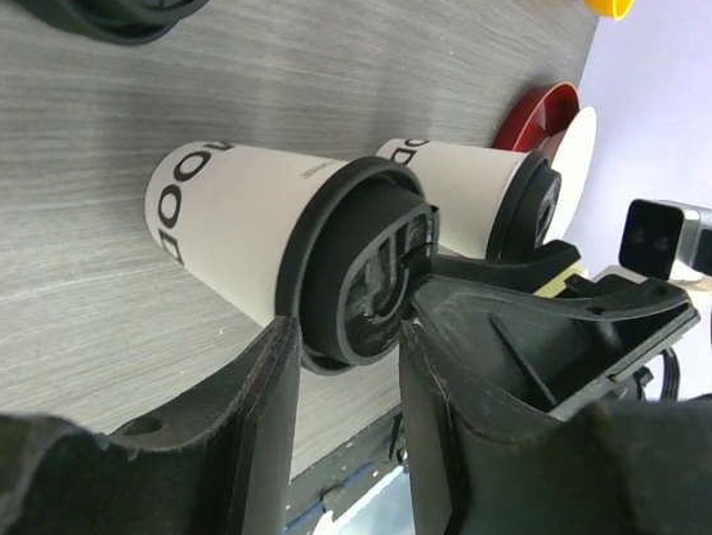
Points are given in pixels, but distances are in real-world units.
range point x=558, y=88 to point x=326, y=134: 405 mm
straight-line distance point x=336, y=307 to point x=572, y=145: 628 mm
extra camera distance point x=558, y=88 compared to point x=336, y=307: 435 mm
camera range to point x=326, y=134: 326 mm
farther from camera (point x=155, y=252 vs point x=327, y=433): point x=327, y=433
